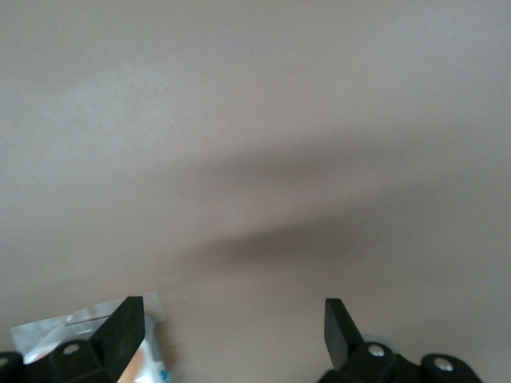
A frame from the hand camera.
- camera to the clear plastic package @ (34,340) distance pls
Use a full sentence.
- The depth of the clear plastic package @ (34,340) is 27.4 cm.
